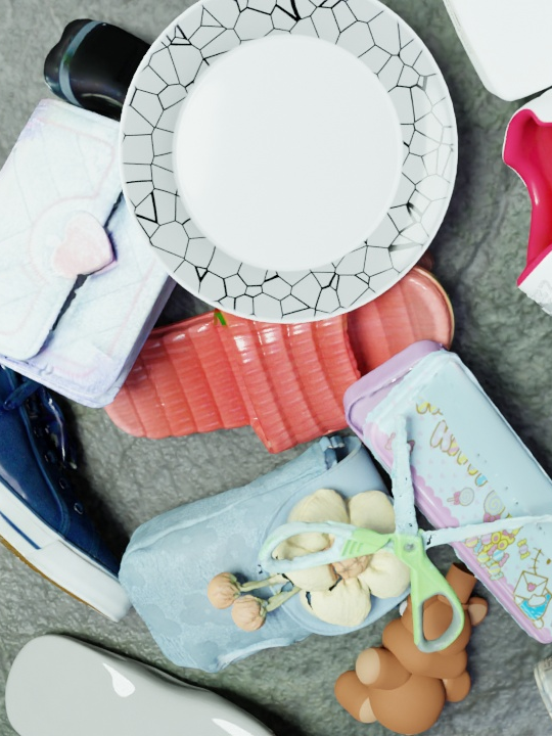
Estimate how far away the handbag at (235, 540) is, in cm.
61.0
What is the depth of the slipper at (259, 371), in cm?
59.3
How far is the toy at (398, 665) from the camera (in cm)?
64.3
